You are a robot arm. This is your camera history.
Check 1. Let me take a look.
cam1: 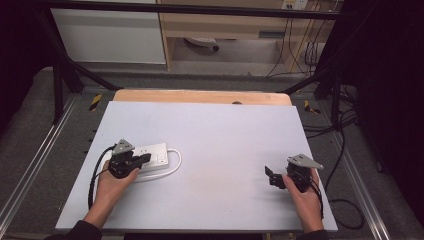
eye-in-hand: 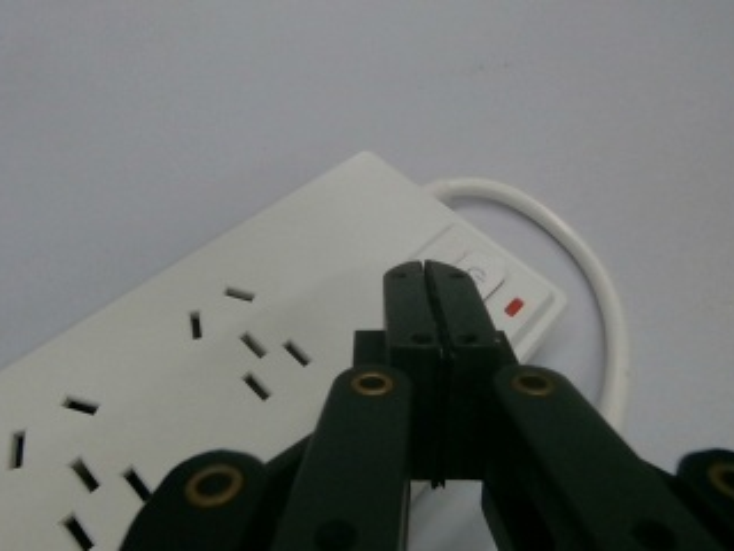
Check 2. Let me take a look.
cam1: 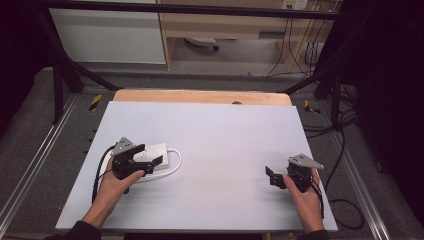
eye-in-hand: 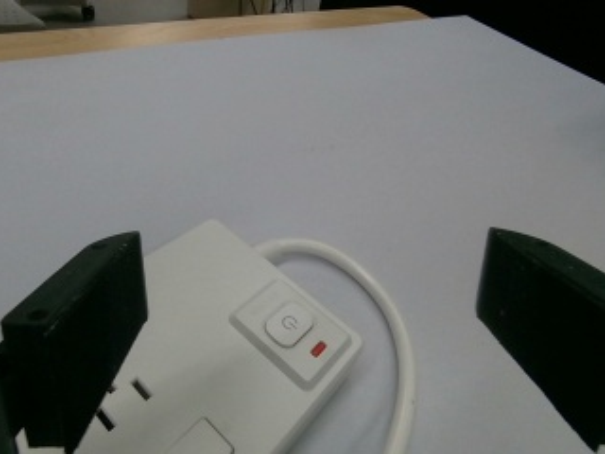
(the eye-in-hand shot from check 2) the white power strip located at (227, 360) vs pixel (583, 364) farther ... The white power strip located at (227, 360)
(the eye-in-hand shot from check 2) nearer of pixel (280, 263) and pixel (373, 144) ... Pixel (280, 263)
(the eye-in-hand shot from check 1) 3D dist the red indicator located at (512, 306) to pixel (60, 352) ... 11 cm
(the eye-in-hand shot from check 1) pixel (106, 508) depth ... 10 cm
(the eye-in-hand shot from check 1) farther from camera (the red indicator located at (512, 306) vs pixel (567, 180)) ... Pixel (567, 180)
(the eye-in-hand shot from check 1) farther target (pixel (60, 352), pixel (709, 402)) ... Pixel (709, 402)
